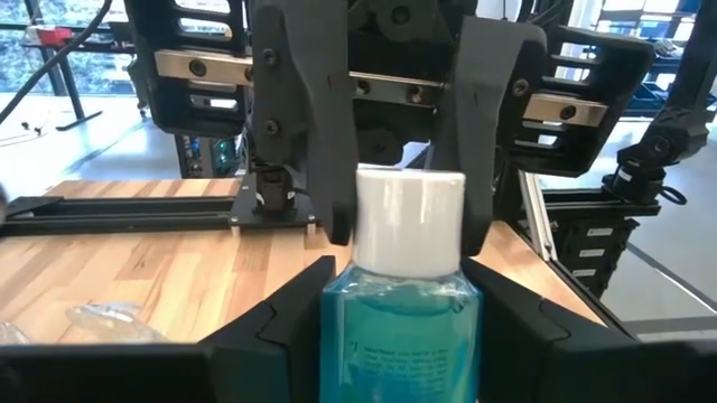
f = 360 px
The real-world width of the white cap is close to 22 mm.
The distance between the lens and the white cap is 73 mm.
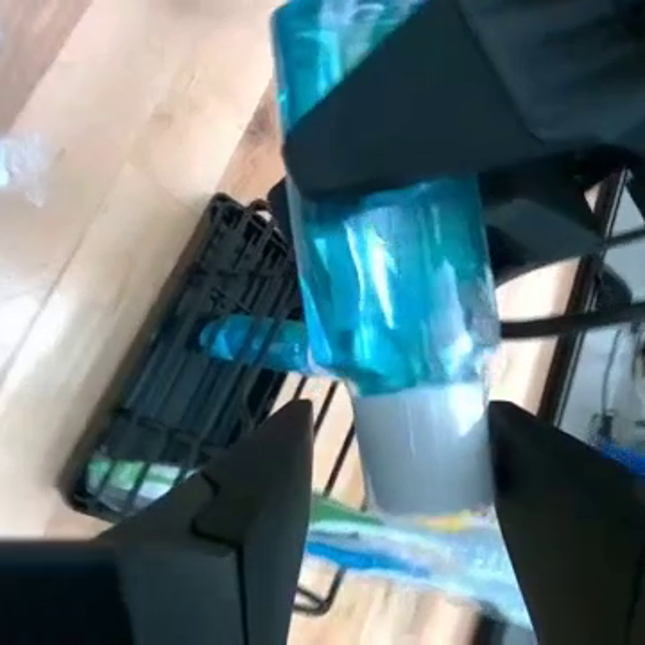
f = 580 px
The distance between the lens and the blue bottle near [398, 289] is 95 mm.
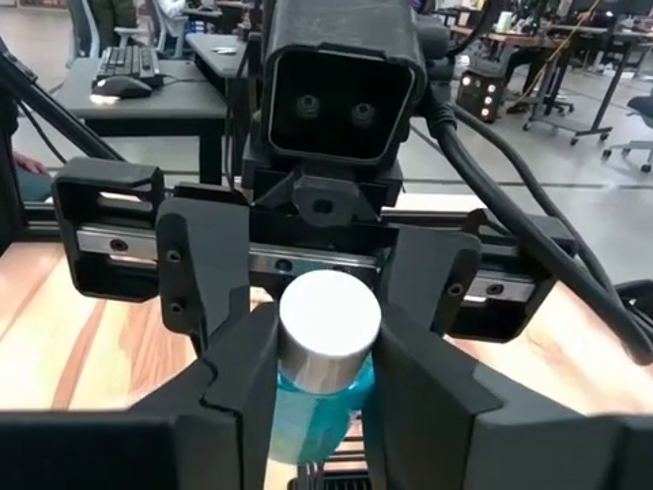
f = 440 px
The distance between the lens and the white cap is 96 mm.
